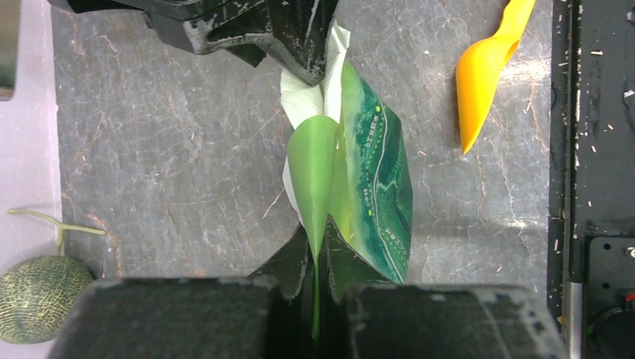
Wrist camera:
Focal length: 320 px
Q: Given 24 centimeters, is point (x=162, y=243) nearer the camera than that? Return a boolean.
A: False
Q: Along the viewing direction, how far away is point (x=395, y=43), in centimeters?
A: 37.6 centimeters, roughly.
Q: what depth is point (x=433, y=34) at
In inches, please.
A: 14.3 inches or so.
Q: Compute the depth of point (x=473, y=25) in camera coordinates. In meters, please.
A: It's 0.353 meters away.
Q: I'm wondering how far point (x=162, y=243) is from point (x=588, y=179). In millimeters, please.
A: Around 545 millimeters, point to point.
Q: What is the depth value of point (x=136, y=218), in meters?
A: Looks like 0.493 meters.
